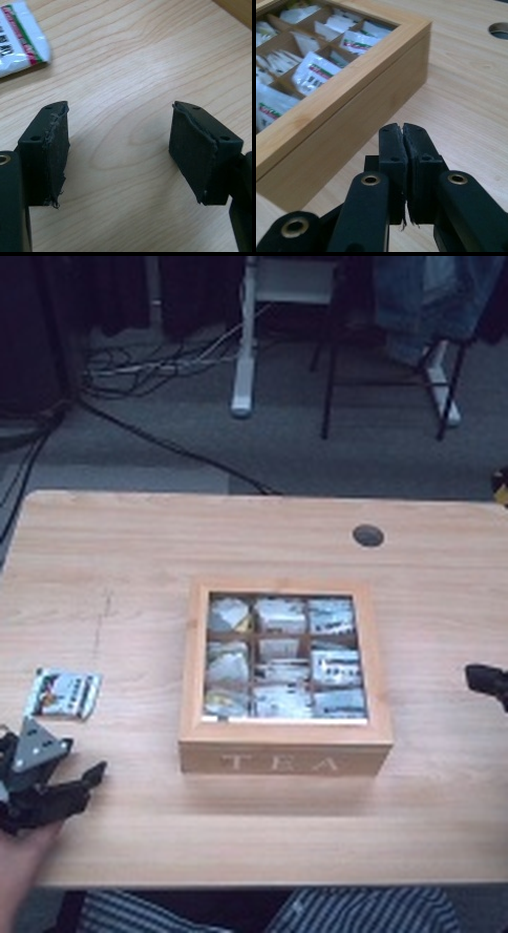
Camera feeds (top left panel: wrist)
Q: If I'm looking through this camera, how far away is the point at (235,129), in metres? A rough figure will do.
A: Around 0.12 m
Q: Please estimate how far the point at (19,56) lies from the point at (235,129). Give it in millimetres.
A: Around 115 mm
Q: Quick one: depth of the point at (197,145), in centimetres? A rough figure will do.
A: Around 7 cm
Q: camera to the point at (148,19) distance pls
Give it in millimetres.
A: Around 149 mm
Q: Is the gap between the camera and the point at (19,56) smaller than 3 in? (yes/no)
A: No
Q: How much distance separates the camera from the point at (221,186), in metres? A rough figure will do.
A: Around 0.07 m
